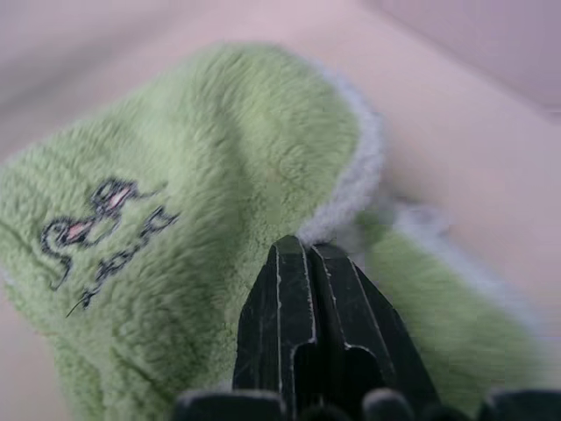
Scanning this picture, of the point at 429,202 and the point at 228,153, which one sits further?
the point at 429,202

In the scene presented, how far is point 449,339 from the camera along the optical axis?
89 mm

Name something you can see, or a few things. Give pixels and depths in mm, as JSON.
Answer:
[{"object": "towel", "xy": [202, 229], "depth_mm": 96}]

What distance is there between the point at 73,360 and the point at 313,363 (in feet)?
0.215

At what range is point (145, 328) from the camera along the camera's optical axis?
0.271 ft

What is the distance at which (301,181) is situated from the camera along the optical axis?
0.344 feet

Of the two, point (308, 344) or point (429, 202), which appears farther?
point (429, 202)

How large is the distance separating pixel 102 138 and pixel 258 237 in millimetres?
66

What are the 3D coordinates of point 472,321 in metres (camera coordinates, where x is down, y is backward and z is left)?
(0.029, -0.090, -0.051)

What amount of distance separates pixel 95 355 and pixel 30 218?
51 millimetres

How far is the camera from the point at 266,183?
4.20 inches

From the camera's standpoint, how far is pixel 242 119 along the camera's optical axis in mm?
115

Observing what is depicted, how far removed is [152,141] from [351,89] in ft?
0.225

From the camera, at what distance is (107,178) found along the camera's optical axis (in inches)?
4.41

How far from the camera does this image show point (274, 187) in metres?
0.106

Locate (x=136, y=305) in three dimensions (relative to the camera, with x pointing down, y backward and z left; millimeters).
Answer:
(24, -85, 34)

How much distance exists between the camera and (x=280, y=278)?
0.072 metres

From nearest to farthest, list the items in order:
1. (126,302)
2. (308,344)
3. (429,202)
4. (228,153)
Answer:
(308,344)
(126,302)
(228,153)
(429,202)
